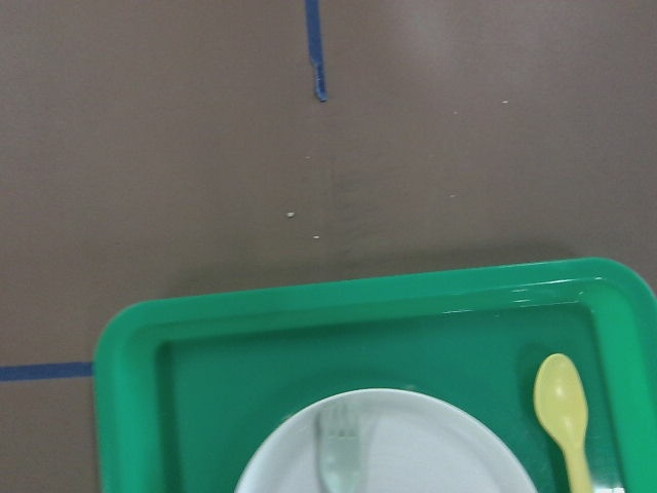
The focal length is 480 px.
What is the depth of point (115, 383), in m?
0.28
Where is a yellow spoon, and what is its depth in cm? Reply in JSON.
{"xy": [559, 400], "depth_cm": 29.1}
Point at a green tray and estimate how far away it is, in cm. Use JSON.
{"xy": [199, 375], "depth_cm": 30.7}
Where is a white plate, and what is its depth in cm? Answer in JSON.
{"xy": [425, 446], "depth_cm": 29.1}
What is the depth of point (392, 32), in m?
0.34
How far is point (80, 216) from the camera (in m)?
0.33
